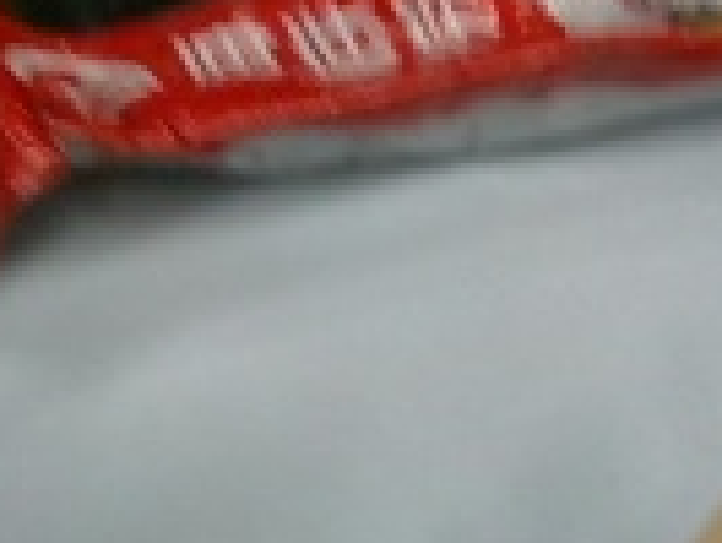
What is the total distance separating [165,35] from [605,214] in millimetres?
87

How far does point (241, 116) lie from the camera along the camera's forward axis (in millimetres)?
177

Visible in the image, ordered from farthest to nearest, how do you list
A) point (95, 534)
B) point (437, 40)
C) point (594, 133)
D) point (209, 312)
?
point (594, 133), point (437, 40), point (209, 312), point (95, 534)

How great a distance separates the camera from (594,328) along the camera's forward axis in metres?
0.20

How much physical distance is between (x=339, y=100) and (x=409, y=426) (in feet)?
0.17

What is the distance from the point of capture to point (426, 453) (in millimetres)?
178

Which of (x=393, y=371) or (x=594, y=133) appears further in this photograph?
(x=594, y=133)

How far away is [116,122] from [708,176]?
122 millimetres

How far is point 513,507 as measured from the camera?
0.18m

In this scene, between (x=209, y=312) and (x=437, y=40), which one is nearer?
(x=209, y=312)

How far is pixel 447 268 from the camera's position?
203 millimetres

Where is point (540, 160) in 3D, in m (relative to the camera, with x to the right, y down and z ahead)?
(0.034, -0.021, 0.225)

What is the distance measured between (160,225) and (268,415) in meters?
0.04

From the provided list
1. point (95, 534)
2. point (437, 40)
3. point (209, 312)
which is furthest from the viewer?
point (437, 40)

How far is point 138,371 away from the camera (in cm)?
17.6

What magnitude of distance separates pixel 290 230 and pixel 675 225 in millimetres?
75

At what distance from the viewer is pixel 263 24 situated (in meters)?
0.20

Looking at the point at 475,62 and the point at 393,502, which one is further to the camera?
the point at 475,62

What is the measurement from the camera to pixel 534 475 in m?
0.18

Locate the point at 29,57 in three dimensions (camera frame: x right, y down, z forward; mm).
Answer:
(-54, -35, 188)

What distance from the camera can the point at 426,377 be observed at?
187 mm

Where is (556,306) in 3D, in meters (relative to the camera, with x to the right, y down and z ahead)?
(0.033, 0.006, 0.202)
